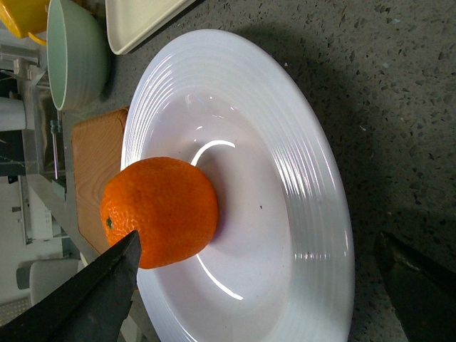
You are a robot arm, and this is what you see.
Grasp planning: width of the orange at pixel (160,214)? [cm] Just the number.
7.2
Estimate the real-world distance between the orange at pixel (160,214) and the plate at pixel (285,164). [cm] Just the number.
7.9
What's the camera's distance to the plate at pixel (285,164)? [cm] Just the number.
11.5
